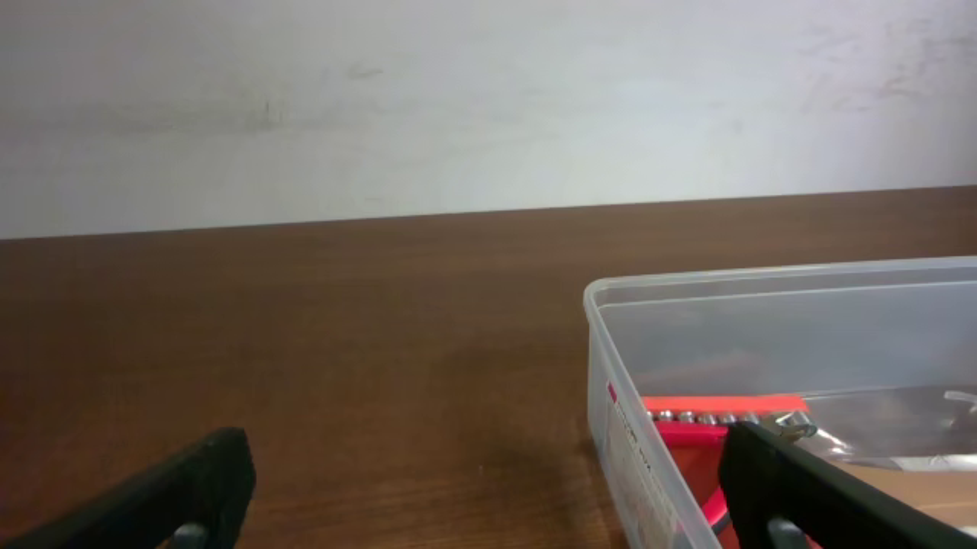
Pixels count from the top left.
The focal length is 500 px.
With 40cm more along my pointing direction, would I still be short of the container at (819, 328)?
no
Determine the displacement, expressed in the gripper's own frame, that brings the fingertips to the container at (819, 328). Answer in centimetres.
Measured from the fingertips in the gripper's own frame, the container at (819, 328) lies 21.4cm to the right, 10.0cm down and 20.2cm forward.
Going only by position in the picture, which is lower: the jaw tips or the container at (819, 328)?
The jaw tips are lower in the picture.
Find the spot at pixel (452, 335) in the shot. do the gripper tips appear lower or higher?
The gripper tips are lower in the shot.
